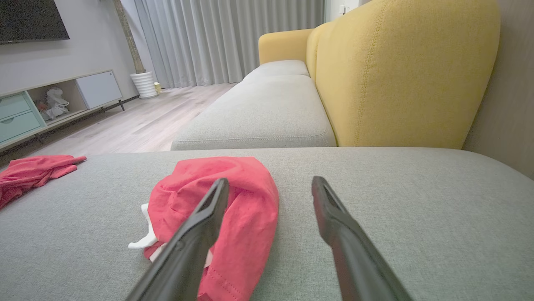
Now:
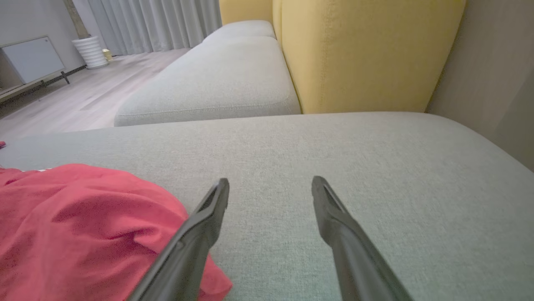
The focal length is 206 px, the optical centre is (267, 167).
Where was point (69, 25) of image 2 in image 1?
[130, 62]
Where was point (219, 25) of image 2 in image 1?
[257, 63]
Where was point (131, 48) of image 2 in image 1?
[178, 82]
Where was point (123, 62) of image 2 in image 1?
[170, 94]
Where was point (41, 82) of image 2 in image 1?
[101, 108]
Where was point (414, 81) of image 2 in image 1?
[450, 120]
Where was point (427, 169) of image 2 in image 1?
[466, 201]
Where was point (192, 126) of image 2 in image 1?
[244, 153]
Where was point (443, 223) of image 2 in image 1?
[482, 250]
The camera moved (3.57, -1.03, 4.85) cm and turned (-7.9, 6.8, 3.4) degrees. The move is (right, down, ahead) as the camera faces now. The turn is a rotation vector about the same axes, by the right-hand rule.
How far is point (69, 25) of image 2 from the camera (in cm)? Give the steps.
Same point in image 1: (130, 62)
Lens distortion: too large to triangulate
Depth by eye ≈ 254.2 cm
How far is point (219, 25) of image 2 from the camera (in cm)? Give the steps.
Same point in image 1: (257, 63)
Lens distortion: small
With the camera's turn undone = (257, 63) rotated by (7.9, -6.8, -3.4) degrees = (223, 24)
Disparity in x = 223 - 219 = 4 px, too small to triangulate
Depth by eye ≈ 318.1 cm
